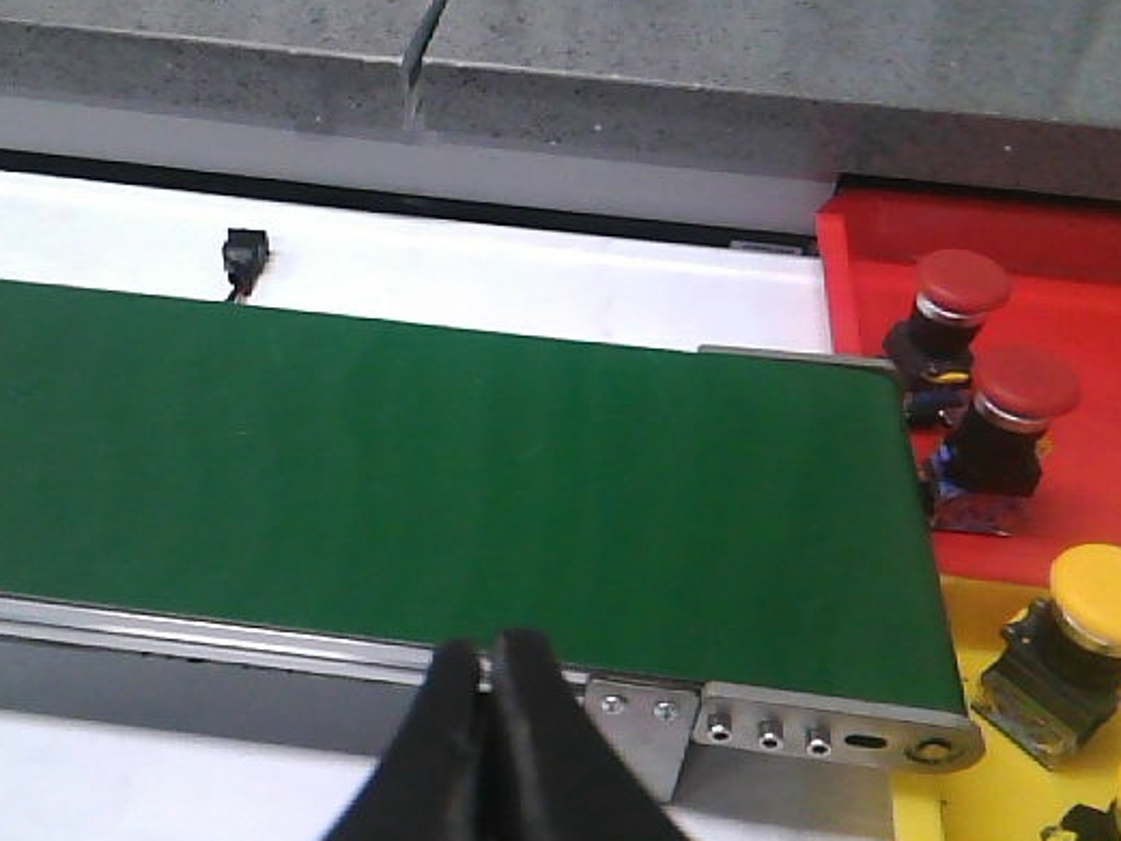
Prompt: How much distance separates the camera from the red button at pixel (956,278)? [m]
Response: The red button at pixel (956,278) sits about 0.433 metres away.

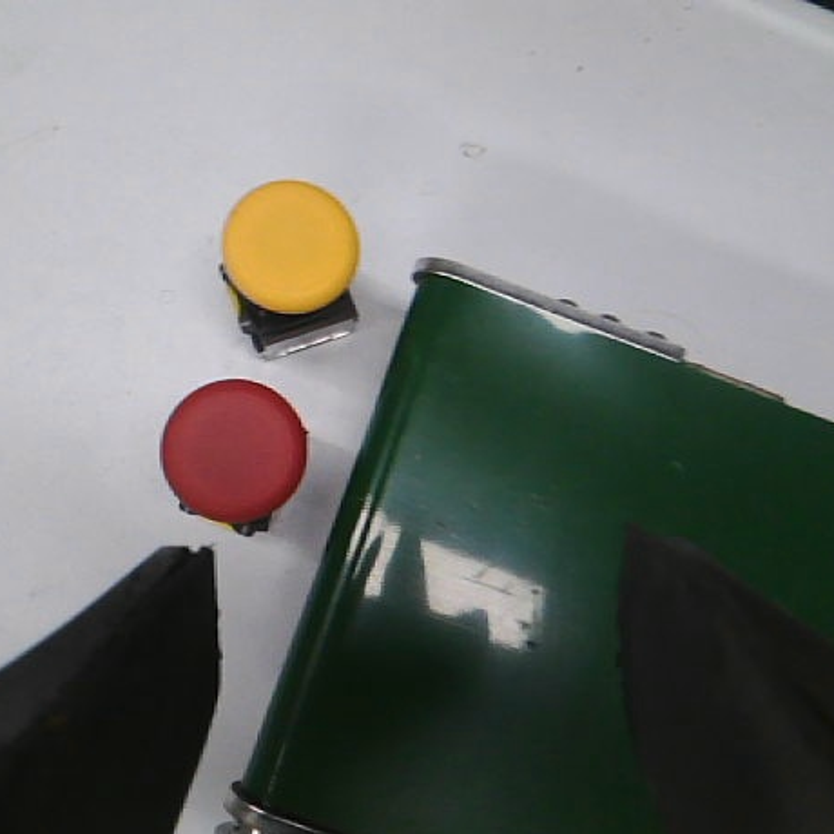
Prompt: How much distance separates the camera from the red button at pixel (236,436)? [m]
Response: The red button at pixel (236,436) sits about 0.238 metres away.

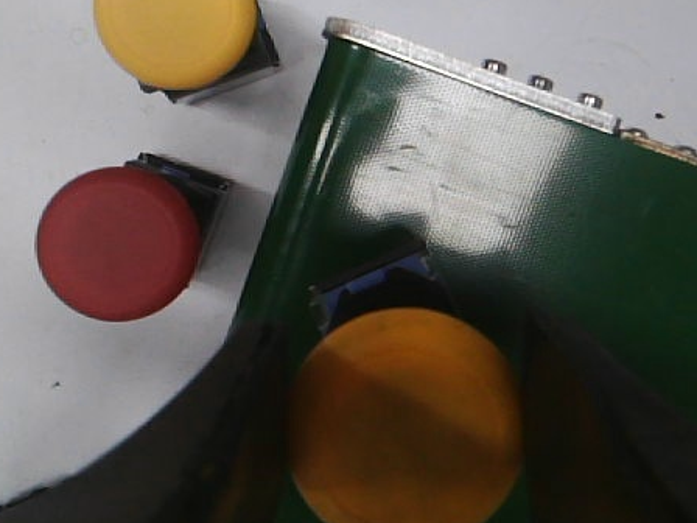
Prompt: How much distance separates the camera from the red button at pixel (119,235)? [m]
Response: The red button at pixel (119,235) sits about 0.188 metres away.

